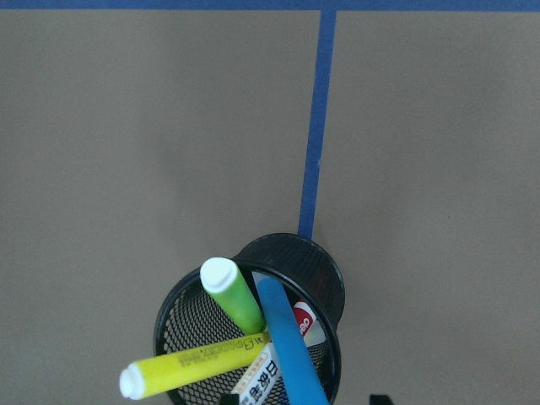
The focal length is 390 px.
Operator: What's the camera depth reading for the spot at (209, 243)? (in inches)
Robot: About 11.0 in.
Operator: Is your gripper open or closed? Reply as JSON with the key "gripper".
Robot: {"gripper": "open"}
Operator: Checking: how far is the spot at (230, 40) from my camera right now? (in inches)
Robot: About 10.4 in.
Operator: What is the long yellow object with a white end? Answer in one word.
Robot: Marker
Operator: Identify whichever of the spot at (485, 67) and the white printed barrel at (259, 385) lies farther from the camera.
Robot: The spot at (485, 67).
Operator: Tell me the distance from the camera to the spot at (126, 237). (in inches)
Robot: About 11.7 in.
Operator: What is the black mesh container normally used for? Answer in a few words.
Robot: Holding pens and other stationery
